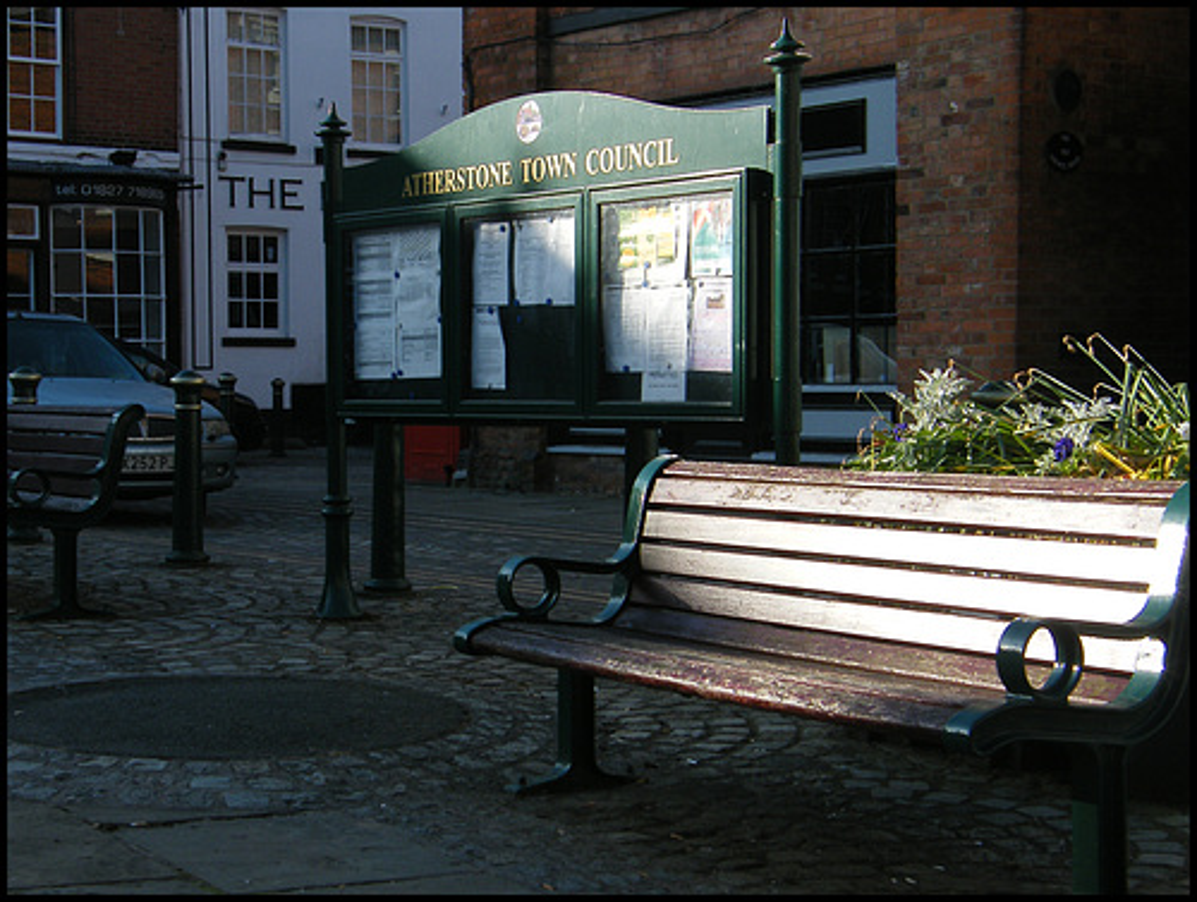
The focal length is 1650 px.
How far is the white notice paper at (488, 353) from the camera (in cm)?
774.6
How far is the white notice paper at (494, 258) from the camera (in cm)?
771.9
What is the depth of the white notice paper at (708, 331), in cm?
652.0
